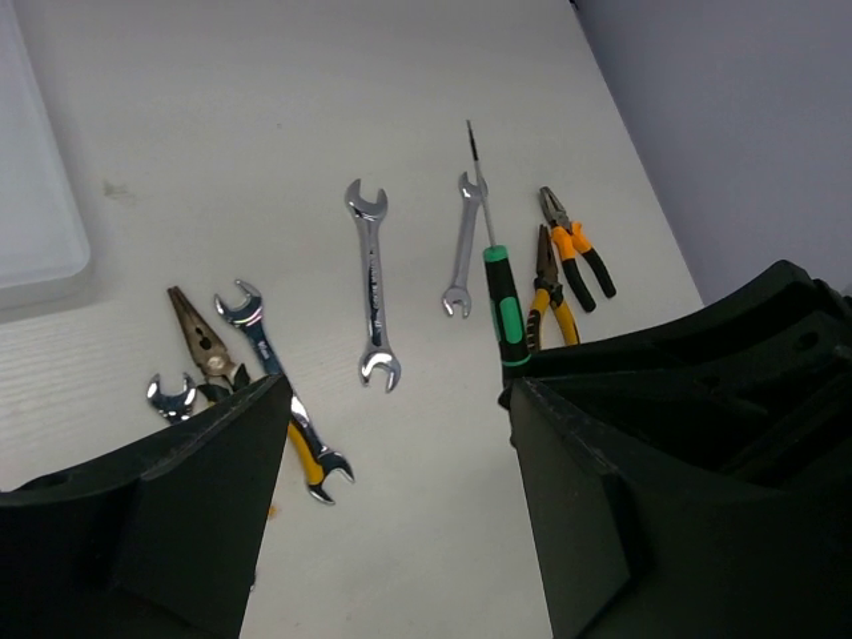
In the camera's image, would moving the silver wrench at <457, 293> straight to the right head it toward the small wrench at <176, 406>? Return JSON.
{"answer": "no"}
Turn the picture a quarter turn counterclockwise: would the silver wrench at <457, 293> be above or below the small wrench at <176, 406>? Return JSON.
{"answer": "above"}
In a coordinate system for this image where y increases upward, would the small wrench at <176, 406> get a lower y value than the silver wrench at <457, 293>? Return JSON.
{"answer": "yes"}
